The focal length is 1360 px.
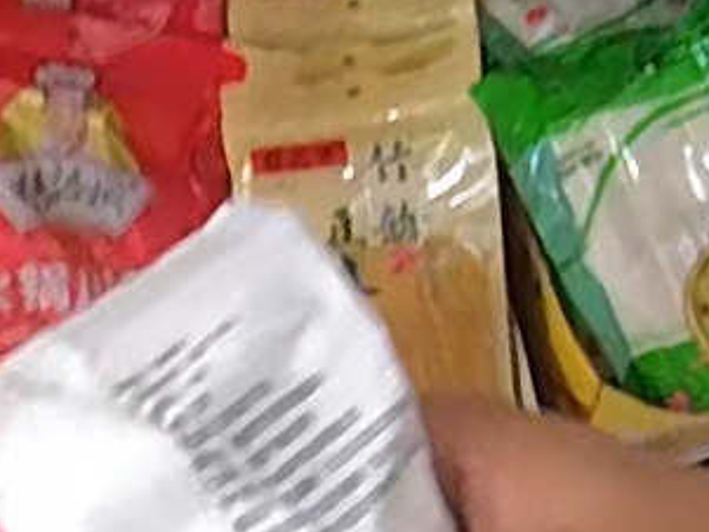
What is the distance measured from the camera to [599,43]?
2.262 feet

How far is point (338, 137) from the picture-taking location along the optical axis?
66.0 centimetres

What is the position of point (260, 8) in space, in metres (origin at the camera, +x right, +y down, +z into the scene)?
(-0.046, -0.127, 0.699)

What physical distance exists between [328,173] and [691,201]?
7.75 inches

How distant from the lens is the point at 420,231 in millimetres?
673

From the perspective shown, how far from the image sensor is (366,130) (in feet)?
2.179

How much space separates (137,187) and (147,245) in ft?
0.098

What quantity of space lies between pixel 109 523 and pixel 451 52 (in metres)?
0.458

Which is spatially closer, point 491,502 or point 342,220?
point 491,502

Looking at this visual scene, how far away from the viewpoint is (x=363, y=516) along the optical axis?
27.1cm

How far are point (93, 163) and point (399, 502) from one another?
432 mm

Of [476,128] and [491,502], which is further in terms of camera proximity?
[476,128]

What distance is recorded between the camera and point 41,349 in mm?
280

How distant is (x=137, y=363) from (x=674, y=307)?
1.597 feet

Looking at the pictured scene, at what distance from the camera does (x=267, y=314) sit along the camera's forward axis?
0.920ft

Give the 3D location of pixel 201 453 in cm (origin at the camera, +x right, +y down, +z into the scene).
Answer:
(-3.0, 3.7, 26.5)

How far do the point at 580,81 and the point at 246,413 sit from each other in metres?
0.429

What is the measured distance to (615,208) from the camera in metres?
0.708

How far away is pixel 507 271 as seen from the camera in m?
0.687

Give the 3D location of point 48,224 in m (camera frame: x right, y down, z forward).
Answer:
(-0.148, -0.019, 0.674)
